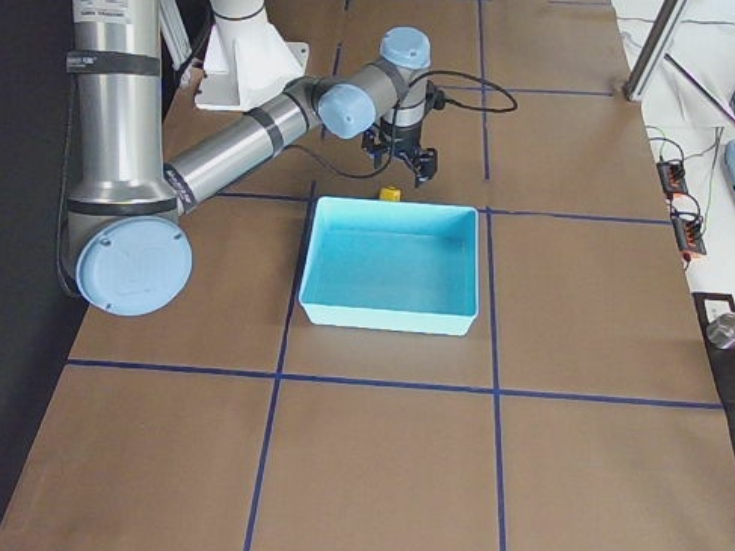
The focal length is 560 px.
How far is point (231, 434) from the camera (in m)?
0.965
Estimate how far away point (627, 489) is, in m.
0.912
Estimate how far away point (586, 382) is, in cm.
101.6
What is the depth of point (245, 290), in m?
1.124
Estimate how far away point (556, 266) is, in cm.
115.8
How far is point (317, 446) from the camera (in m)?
0.955
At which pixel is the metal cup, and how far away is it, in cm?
(726, 331), 108.3 cm
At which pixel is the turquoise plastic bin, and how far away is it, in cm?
(399, 266), 115.3 cm
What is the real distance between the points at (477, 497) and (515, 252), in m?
0.486
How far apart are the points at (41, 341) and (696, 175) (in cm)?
156.5
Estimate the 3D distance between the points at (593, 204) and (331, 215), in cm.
58.9
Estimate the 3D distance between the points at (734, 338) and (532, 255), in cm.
41.2
